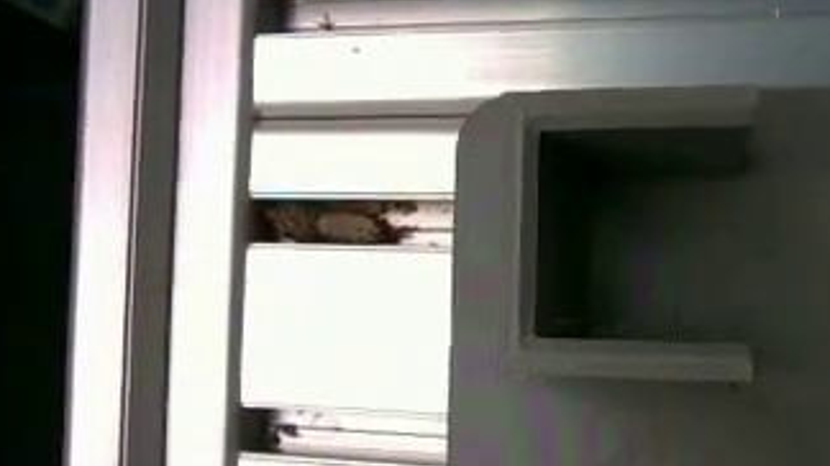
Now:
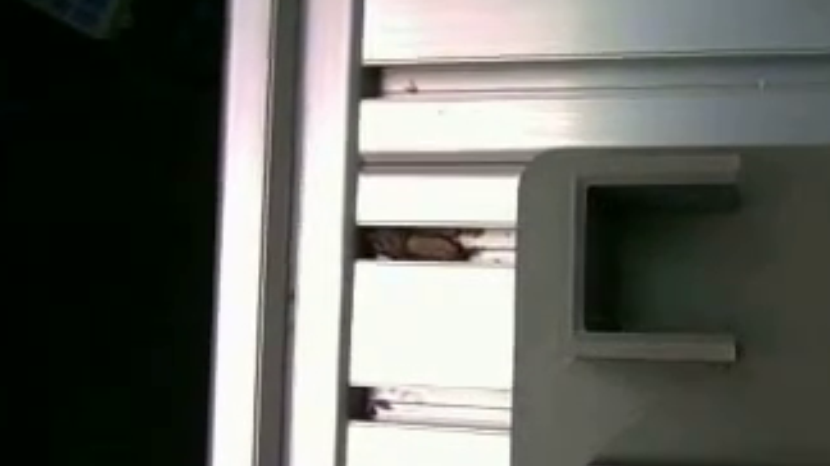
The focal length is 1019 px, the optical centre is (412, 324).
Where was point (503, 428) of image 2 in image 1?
[438, 464]
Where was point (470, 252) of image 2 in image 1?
[398, 233]
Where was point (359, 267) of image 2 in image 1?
[254, 253]
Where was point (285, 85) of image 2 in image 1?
[161, 18]
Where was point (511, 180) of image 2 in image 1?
[447, 137]
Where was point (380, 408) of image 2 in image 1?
[284, 435]
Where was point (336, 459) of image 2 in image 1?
out of view
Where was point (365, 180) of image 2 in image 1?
[261, 139]
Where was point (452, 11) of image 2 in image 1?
out of view
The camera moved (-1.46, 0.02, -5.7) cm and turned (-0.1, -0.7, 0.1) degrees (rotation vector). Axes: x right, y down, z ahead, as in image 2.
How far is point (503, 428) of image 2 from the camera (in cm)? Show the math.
In image 1: (438, 464)
Lens distortion: small
Without the rotation = (438, 464) rotated by (0.1, 0.7, -0.1) degrees = (451, 462)
Shift in x = 451 - 503 = -52 px
Pixels from centre = 451 - 412 = 39 px
Depth = (focal length * move right - pixels from centre * move ahead) / shift = (1019 * (-1.46) - 39 * (-5.7)) / (-52) = (-1487.74 - (-222.3)) / (-52) = -1265.44 / (-52) = 24.3 cm
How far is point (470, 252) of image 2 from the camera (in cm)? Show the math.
In image 1: (398, 233)
Lens distortion: small
Without the rotation = (398, 233) rotated by (0.1, 0.7, -0.1) degrees = (410, 231)
Shift in x = 410 - 470 = -60 px
Pixels from centre = 410 - 412 = -2 px
Depth = (focal length * move right - pixels from centre * move ahead) / shift = (1019 * (-1.46) - (-2) * (-5.7)) / (-60) = (-1487.74 - 11.4) / (-60) = -1499.14 / (-60) = 25.0 cm
